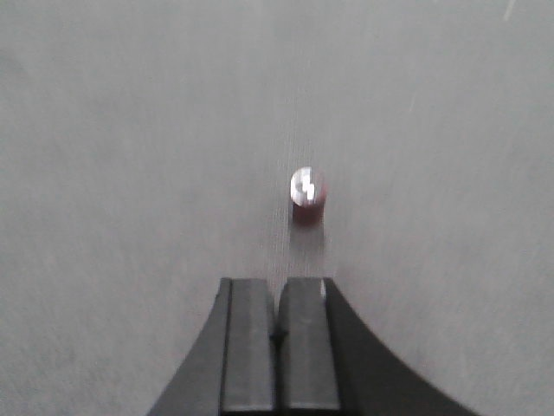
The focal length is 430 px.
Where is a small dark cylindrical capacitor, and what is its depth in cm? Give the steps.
Location: (308, 188)
Endpoints: (309, 167), (309, 224)
Span in the image = 224 - 167 = 57 px
Actual span ~ 5.0 cm
Depth = focal length * actual span / span in the image = 430 * 5.0 / 57 = 37.7 cm
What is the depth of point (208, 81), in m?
0.510
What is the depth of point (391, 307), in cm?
33.5
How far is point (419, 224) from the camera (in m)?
0.382
